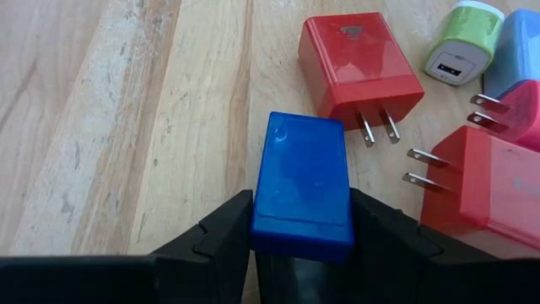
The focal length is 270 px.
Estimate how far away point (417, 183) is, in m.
0.128
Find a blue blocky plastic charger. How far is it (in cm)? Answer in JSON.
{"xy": [303, 181], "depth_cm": 9.7}
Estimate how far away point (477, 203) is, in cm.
10.1
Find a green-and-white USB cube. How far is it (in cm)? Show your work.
Pixel: (463, 52)
Edges: (442, 31), (493, 57)
Size in pixels = sqrt((493 - 442)**2 + (57 - 31)**2) = 57 px
Physical size ~ 2.8 cm
Depth = focal length * physical size / size in pixels = 270 * 2.8 / 57 = 13.3 cm
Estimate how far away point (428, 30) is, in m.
0.178
